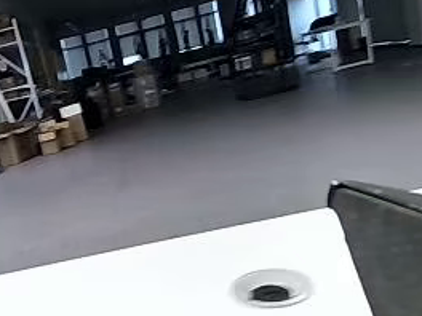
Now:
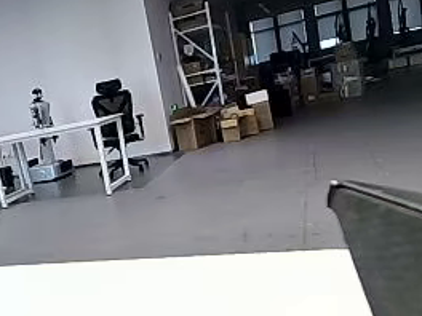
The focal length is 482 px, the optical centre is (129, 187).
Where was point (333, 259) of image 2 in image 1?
[96, 262]
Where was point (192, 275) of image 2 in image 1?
out of view
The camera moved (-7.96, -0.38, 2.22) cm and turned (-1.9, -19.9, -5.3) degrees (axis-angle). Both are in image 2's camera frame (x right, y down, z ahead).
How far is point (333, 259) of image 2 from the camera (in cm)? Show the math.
Same point in image 1: (96, 262)
Lens distortion: small
Without the rotation = (96, 262) rotated by (1.9, 19.9, 5.3) degrees = (260, 252)
Disparity in x = 260 − 333 = -73 px
Pixels from centre = 260 − 129 = 131 px
Depth = (focal length × move right − pixels from centre × move ahead) ÷ disparity = (482 × (-7.96) − 131 × 2.22) ÷ (-73) = (-3836.72 − 290.82) ÷ (-73) = -4127.54 ÷ (-73) = 56.5 cm
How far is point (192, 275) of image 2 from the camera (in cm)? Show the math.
Same point in image 1: out of view, so can't triangulate
Depth by eye ≈ 61.4 cm
